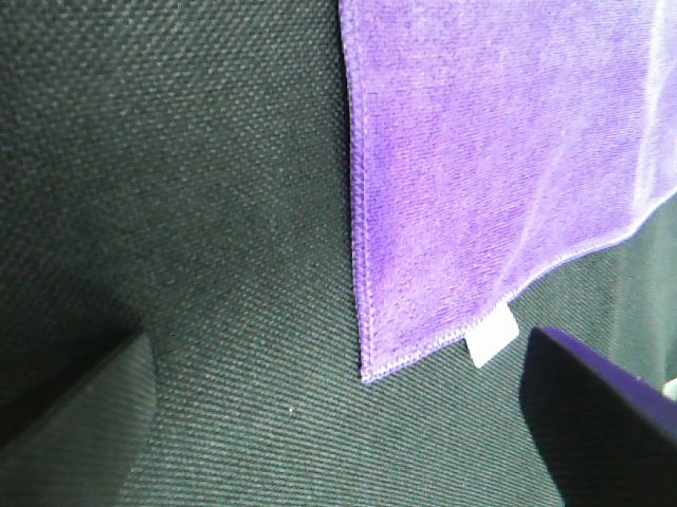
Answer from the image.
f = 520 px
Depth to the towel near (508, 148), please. around 17.7 cm
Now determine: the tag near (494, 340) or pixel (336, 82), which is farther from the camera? the tag near (494, 340)
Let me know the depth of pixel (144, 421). around 11.5 cm
